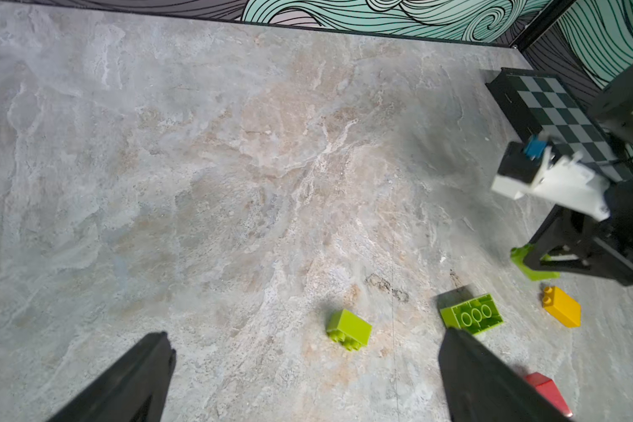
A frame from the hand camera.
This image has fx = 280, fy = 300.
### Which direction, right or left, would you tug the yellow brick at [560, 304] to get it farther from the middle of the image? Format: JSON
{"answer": "right"}

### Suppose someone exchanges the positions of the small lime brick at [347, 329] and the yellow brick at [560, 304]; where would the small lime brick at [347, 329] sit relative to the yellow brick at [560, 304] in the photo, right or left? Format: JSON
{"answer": "right"}

